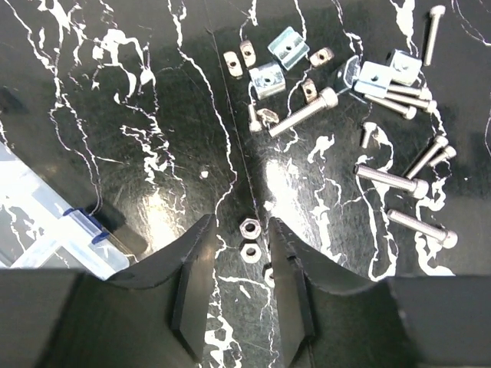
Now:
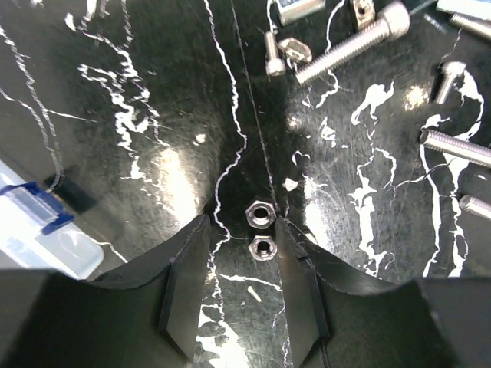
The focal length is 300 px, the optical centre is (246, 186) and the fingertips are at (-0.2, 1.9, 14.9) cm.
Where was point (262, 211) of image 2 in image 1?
[251, 226]
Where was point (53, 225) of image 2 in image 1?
[99, 237]
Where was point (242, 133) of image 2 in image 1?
[234, 170]
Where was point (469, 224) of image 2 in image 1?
[396, 230]
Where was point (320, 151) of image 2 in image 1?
[288, 181]
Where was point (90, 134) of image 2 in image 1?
[124, 173]
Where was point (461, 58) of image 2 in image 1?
[374, 119]
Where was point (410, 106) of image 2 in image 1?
[346, 149]
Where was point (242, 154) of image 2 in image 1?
[234, 185]
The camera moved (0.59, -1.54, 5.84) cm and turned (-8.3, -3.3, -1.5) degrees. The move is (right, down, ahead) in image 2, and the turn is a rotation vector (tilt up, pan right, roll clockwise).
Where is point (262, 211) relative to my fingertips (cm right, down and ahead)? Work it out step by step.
In image 1: (251, 226)
Lens distortion: small
Corrected for the turn = (251, 226) rotated by (8.3, 3.3, 1.5) degrees = (268, 183)
Disparity in y = 183 − 211 = -28 px
Pixels from centre = 183 − 186 = -3 px
Depth = (focal length × move down − pixels from centre × move ahead) ÷ disparity = (300 × (-1.54) − (-3) × 5.84) ÷ (-28) = (-462 − (-17.52)) ÷ (-28) = -444.48 ÷ (-28) = 15.9 cm
Right of the camera = (x − centre x) × depth ÷ focal length = (262 − 246) × 15.9 ÷ 300 = 0.8 cm
Down from the camera = (y − centre y) × depth ÷ focal length = (211 − 186) × 15.9 ÷ 300 = 1.3 cm
Offset = (right, down, depth) − fingertips = (0.8, 1.3, 15.9) − (-0.2, 1.9, 14.9) = (1.0, -0.6, 1.0) cm
Is that point where the fingertips would close? maybe
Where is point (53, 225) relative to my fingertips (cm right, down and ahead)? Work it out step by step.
In image 1: (99, 237)
Lens distortion: small
Corrected for the turn = (99, 237) rotated by (8.3, 3.3, 1.5) degrees = (121, 189)
Disparity in x = 121 − 53 = 68 px
Pixels from centre = 121 − 246 = -125 px
Depth = (focal length × move right − pixels from centre × move ahead) ÷ disparity = (300 × 0.59 − (-125) × 5.84) ÷ 68 = (177 − (-730)) ÷ 68 = 907 ÷ 68 = 13.3 cm
Right of the camera = (x − centre x) × depth ÷ focal length = (53 − 246) × 13.3 ÷ 300 = -8.6 cm
Down from the camera = (y − centre y) × depth ÷ focal length = (225 − 186) × 13.3 ÷ 300 = 1.7 cm
Offset = (right, down, depth) − fingertips = (-8.6, 1.7, 13.3) − (-0.2, 1.9, 14.9) = (-8.4, -0.2, -1.6) cm
Is that point where the fingertips would close? no
